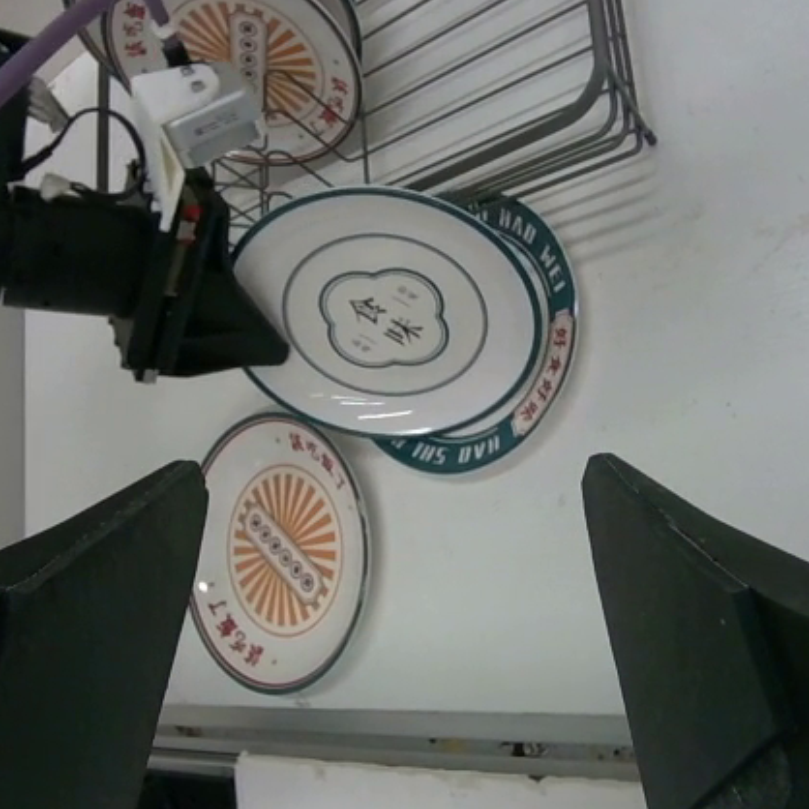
Prompt: So how far away from us is the teal-banded plate near x=405, y=308 in this picture? (Unit: mm)
Response: Roughly 422 millimetres

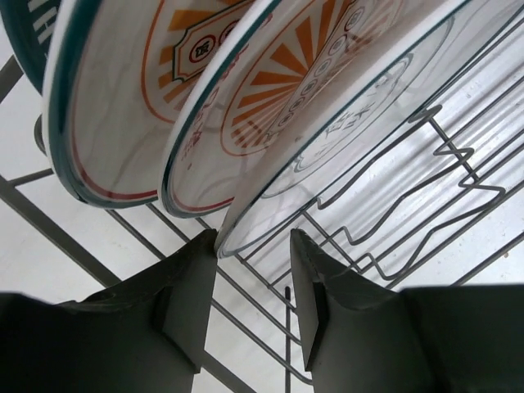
Prompt: So how far away from us is the teal-banded plate near x=28, y=20 in this picture? (Unit: mm)
Response: Roughly 91 millimetres

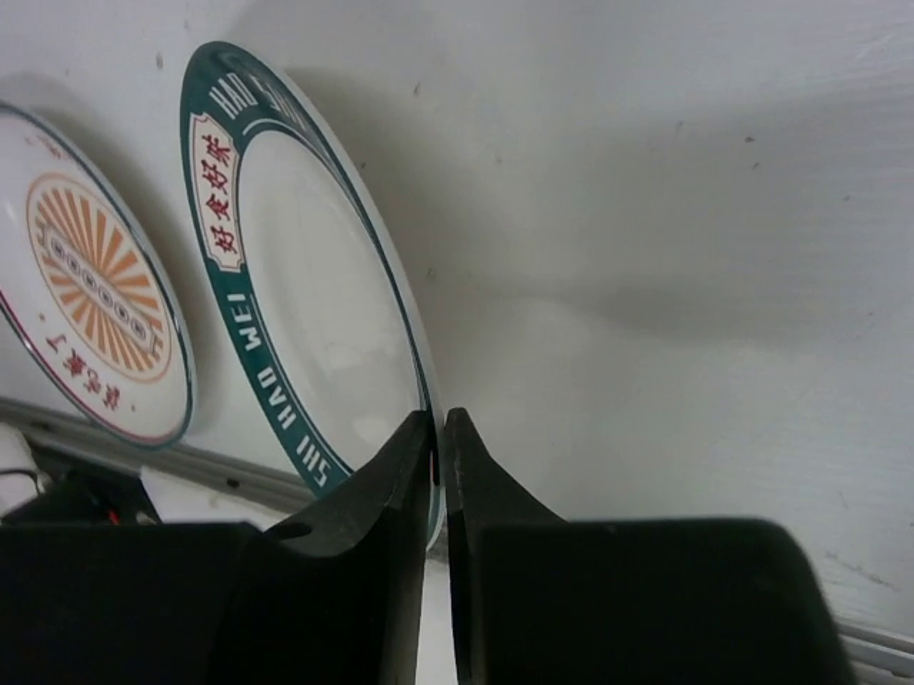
Prompt: So how far away from us is the teal-banded plate near x=312, y=293 in this picture? (Unit: mm)
Response: Roughly 221 millimetres

